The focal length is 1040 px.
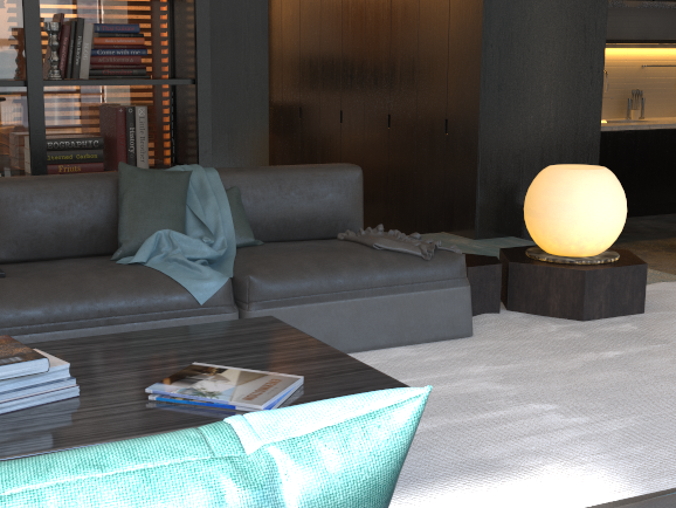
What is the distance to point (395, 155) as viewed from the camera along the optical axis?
24.9 ft

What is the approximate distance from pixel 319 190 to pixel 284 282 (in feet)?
2.44

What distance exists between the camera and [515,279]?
15.7ft

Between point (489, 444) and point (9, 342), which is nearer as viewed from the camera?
point (9, 342)

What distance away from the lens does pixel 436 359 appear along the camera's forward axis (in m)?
4.02

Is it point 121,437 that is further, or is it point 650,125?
point 650,125

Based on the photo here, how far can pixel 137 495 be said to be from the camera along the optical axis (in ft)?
2.92

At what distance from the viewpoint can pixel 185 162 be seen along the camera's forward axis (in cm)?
618

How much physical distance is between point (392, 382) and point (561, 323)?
2.08 m

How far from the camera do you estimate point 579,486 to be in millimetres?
2836

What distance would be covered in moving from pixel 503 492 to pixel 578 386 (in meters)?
1.02

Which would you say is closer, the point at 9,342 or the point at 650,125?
the point at 9,342

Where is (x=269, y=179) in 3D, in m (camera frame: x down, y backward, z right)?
(-0.32, -4.46, -0.30)

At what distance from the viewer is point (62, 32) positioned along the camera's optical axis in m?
5.55

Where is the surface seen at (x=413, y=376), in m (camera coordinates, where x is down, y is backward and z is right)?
(0.45, -3.80, 0.27)

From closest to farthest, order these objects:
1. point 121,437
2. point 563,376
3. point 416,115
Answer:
point 121,437
point 563,376
point 416,115

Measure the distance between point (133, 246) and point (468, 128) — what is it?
3345 mm

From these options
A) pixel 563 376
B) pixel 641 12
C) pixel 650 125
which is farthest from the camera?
pixel 641 12

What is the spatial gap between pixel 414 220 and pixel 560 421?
4.16 m

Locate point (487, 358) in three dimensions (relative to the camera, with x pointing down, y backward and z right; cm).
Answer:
(41, -405, 58)

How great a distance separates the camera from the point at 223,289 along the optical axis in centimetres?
381

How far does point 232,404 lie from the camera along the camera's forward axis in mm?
2453

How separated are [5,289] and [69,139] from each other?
7.57 feet
